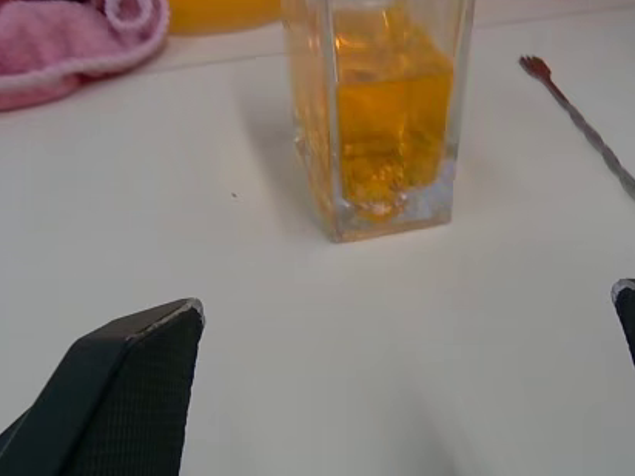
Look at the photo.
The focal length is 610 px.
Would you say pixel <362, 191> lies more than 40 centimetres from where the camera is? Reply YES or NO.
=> NO
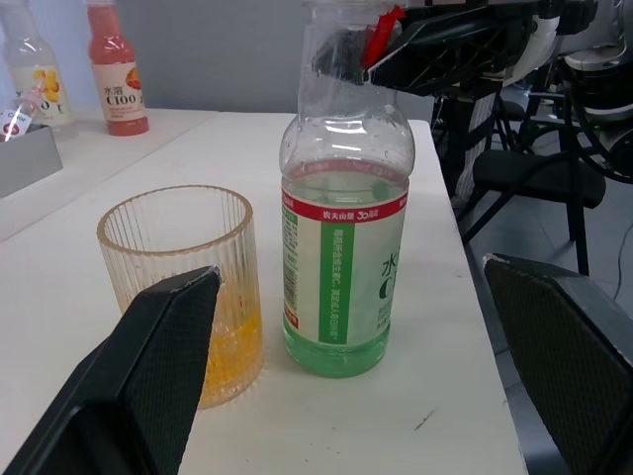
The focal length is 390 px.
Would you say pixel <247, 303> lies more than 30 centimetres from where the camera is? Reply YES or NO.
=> NO
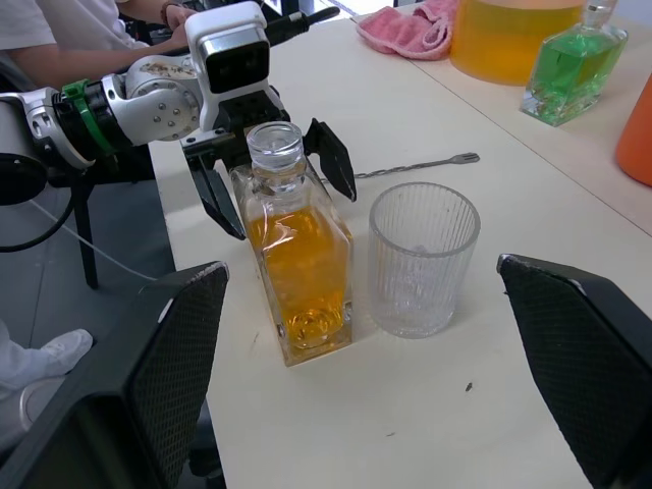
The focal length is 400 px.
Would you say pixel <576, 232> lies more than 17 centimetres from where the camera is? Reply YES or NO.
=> YES
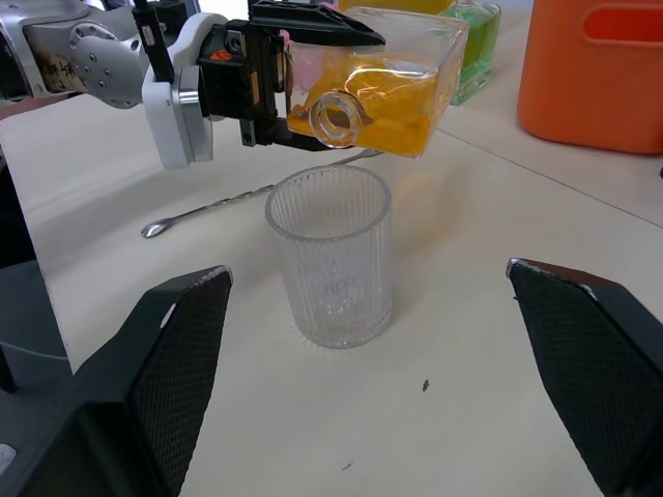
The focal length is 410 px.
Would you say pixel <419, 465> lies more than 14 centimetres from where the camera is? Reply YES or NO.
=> YES
